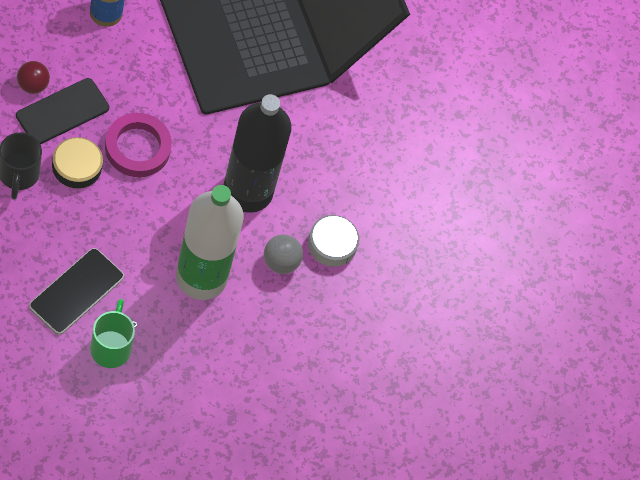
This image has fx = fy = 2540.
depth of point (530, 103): 14.9 ft
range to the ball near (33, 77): 14.3 ft
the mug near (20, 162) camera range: 14.2 ft
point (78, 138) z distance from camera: 14.2 ft
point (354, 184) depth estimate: 14.5 ft
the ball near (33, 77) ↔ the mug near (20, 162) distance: 0.5 ft
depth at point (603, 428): 14.0 ft
